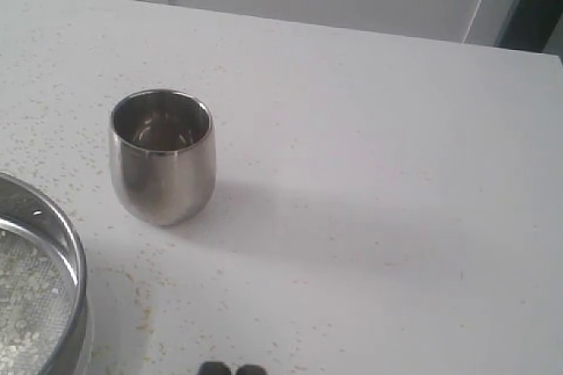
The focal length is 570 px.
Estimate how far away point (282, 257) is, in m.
0.402
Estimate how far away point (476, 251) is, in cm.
41.5
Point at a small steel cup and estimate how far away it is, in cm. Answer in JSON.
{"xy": [163, 153], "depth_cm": 35.4}
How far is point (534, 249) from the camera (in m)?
0.420
